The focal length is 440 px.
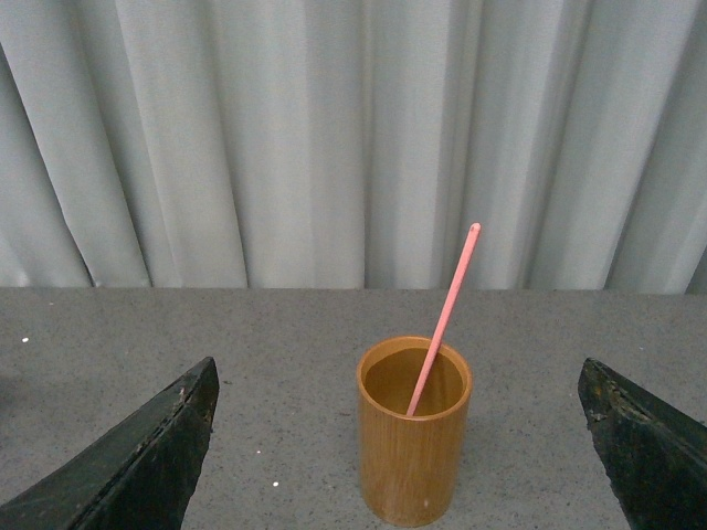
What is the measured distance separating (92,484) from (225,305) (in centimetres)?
55.8

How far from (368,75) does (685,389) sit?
1.641ft

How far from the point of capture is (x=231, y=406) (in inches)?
17.72

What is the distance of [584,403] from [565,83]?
0.532 metres

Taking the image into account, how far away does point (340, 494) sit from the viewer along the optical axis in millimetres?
369

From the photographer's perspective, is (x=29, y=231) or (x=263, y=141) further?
(x=29, y=231)

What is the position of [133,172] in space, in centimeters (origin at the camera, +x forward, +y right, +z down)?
(58.0, -29.3, -13.0)

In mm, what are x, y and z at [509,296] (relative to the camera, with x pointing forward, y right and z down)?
(626, 222, 37)

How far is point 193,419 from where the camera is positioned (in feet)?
0.283

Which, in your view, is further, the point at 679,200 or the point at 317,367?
the point at 679,200

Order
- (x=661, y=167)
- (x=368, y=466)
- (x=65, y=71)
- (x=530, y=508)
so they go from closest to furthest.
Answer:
(x=368, y=466), (x=530, y=508), (x=65, y=71), (x=661, y=167)

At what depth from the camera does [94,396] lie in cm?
46.4

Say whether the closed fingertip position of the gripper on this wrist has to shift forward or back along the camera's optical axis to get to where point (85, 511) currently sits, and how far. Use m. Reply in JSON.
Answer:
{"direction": "back", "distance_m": 0.041}

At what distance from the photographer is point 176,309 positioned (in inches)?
23.53

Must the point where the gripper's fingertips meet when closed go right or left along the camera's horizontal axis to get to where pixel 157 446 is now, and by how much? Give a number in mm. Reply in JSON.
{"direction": "left", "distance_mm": 41}

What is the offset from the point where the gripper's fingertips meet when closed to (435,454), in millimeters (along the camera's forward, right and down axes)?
(197, 48, 102)

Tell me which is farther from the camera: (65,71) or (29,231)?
(29,231)

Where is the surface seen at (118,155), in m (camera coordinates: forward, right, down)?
(0.572, -0.308, -0.151)

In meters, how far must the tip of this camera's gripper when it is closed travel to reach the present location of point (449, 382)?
0.244

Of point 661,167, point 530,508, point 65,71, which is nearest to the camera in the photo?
point 530,508

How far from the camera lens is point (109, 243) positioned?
0.604 m

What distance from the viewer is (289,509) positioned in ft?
1.170

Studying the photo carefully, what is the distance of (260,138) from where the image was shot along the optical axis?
0.544 meters

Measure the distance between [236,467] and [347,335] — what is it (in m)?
0.209

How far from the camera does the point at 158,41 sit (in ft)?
1.505

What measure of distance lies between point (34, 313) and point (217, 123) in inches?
14.41

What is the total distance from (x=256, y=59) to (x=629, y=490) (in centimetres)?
52.3
